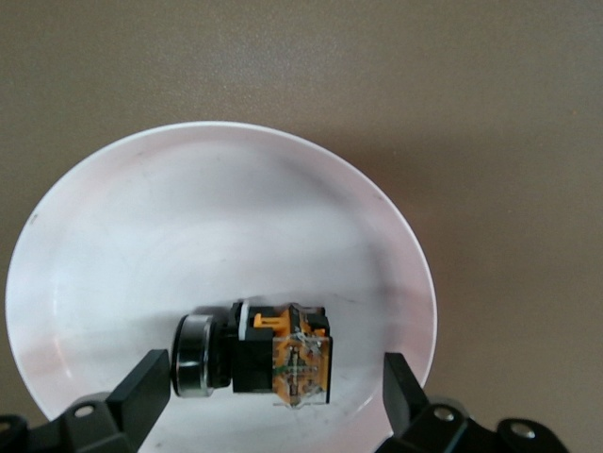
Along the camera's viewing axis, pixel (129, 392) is 12cm out.
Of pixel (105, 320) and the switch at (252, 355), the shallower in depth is the switch at (252, 355).
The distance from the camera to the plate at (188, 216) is 16cm.
